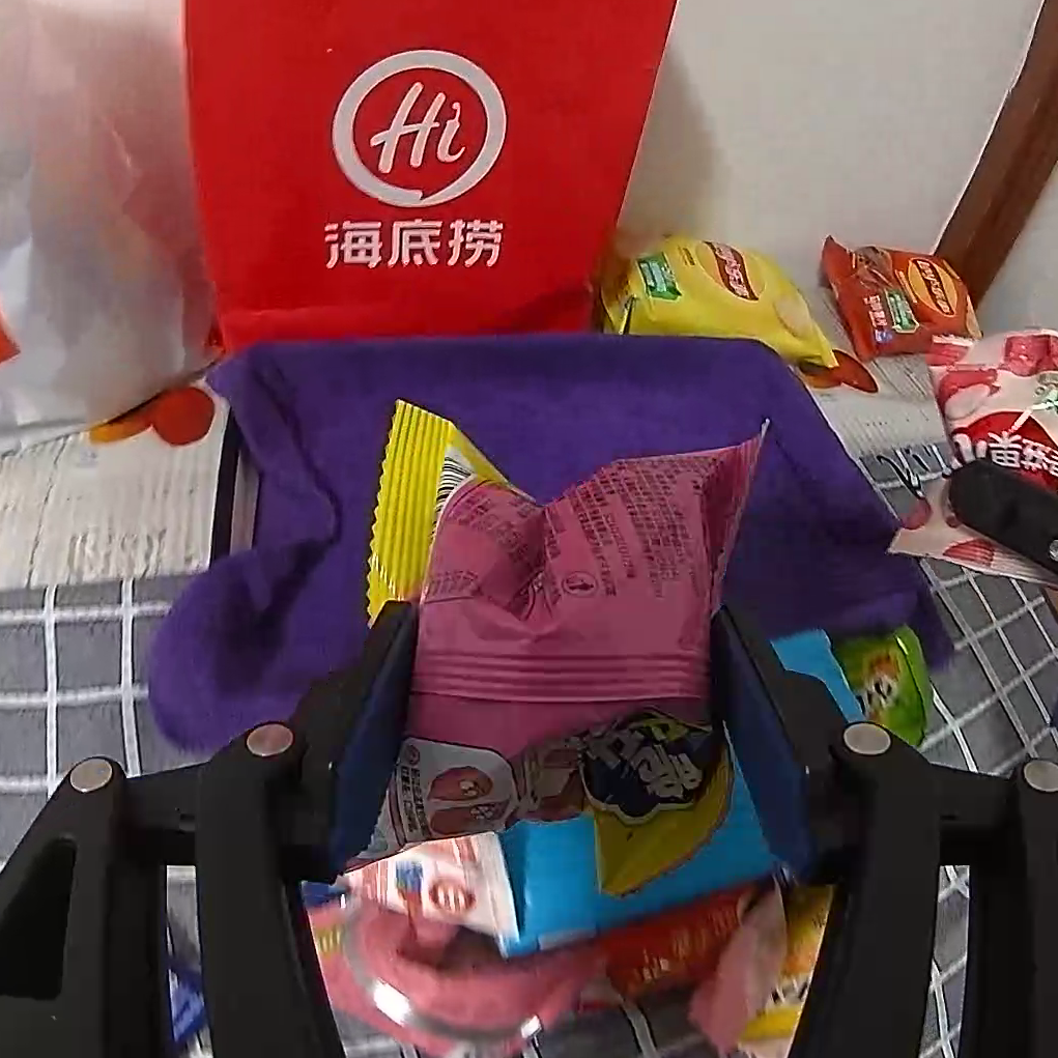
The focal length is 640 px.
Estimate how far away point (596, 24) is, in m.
0.248
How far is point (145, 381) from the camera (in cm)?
31.0
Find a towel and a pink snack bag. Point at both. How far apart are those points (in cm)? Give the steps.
Towel: pixel (556, 404), depth ≈ 37.3 cm
Pink snack bag: pixel (568, 615), depth ≈ 9.5 cm
Gap across the image ≈ 5.4 cm
Depth gap = 37.3 − 9.5 = 27.8 cm
Total distance = √(gap across the image² + depth gap²) = √(5.4² + 27.8²) = 28.3 cm
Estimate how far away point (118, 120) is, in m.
0.258
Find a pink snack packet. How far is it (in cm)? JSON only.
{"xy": [1023, 400], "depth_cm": 14.1}
